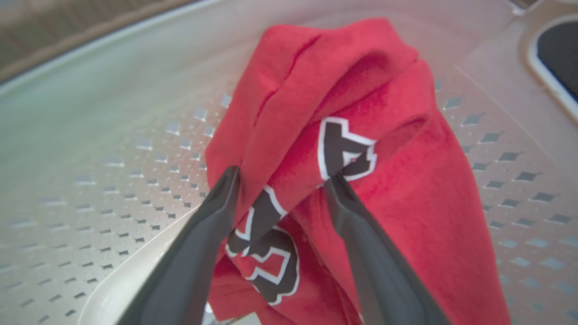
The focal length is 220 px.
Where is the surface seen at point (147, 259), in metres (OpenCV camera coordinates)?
(-0.103, 0.076, 0.156)

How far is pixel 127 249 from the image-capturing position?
0.139m

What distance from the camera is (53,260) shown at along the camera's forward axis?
3.85 inches

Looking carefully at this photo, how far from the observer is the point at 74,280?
0.380 ft

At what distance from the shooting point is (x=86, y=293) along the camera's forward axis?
0.130 meters

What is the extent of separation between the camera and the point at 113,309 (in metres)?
0.150

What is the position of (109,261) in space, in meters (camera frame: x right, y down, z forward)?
(-0.111, 0.065, 0.131)

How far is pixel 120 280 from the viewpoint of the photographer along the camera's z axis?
0.147 metres

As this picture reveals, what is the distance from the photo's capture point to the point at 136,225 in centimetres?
12.9

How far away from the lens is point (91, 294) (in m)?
0.136

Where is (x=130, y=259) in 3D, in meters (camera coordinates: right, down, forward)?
(-0.109, 0.072, 0.146)

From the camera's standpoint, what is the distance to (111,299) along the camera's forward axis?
0.486ft
